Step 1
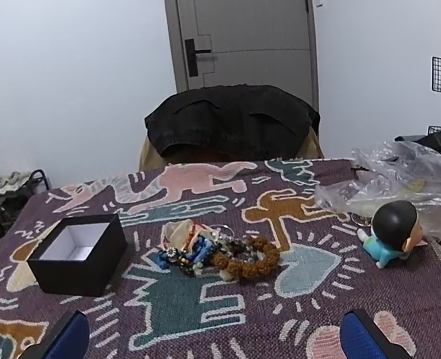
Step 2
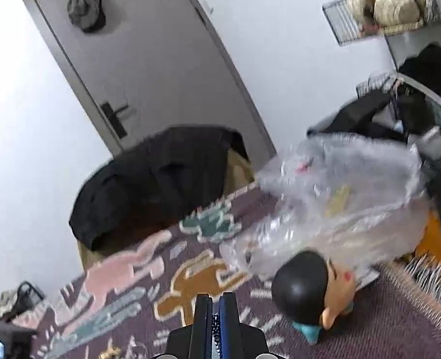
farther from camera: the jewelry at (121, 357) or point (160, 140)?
point (160, 140)
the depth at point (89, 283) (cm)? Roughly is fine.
55 cm
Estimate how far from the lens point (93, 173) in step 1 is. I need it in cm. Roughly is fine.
195 cm
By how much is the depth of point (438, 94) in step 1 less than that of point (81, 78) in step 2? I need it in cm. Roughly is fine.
79 cm
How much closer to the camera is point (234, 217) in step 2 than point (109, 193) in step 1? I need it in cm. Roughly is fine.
13 cm
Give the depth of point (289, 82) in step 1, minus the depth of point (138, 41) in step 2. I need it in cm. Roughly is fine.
25 cm
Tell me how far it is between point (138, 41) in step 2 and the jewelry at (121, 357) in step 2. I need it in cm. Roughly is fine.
168 cm
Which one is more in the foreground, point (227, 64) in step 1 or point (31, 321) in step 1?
point (31, 321) in step 1
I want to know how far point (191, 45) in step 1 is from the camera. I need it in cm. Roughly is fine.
170 cm
